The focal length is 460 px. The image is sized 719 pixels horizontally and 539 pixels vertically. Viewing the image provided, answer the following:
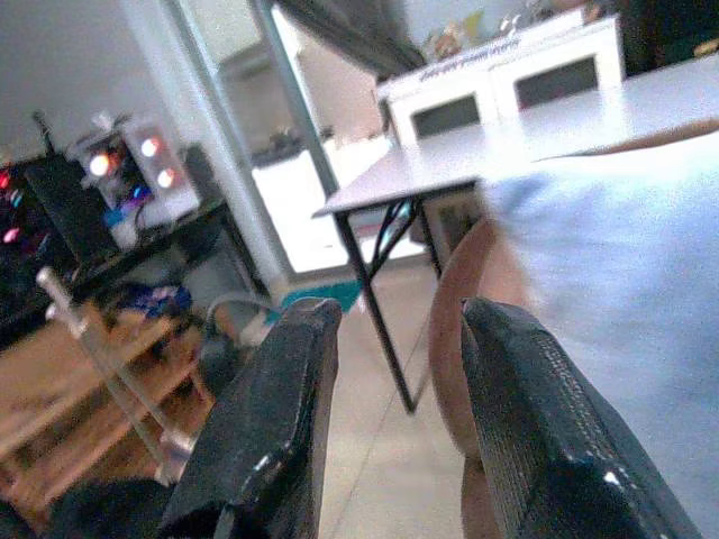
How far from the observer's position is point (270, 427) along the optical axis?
6.0cm

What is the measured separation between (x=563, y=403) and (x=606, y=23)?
4.816 feet

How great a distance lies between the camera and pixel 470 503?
2.197 feet

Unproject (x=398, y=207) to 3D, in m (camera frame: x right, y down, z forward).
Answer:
(0.082, -0.157, 1.131)

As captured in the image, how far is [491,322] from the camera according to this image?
8.4 cm

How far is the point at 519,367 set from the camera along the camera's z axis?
0.229 ft

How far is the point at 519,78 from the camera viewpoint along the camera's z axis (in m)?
1.349

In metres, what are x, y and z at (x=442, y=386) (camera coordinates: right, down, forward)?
(0.111, 0.167, 0.655)

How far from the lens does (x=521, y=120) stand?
122.9 cm

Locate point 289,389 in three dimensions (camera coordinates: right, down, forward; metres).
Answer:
(-0.011, 0.017, 0.065)

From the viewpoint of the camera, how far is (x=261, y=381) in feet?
0.224

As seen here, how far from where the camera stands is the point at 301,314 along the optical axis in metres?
0.085

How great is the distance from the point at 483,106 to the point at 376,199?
24.84 inches

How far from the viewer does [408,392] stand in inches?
53.05

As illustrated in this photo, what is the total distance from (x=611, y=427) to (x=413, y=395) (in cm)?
141.1

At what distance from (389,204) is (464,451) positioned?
550mm
